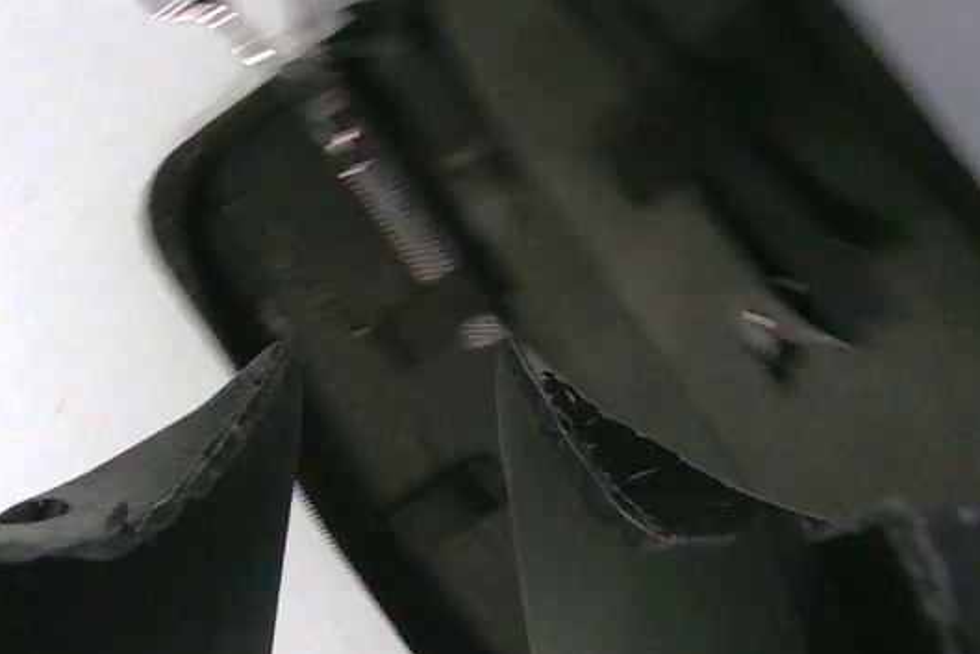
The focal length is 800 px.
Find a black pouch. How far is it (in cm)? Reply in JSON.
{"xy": [669, 191], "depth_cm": 22.1}
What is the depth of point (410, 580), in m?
0.236
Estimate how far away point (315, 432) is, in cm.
23.8
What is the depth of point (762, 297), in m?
0.219
